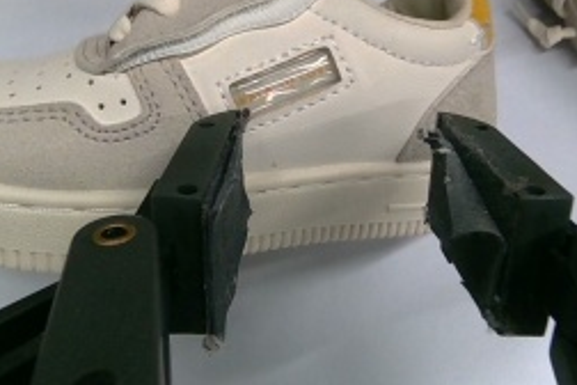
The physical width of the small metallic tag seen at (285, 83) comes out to 0.01m.
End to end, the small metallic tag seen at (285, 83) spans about 0.03m.
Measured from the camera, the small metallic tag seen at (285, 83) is 0.12m away.
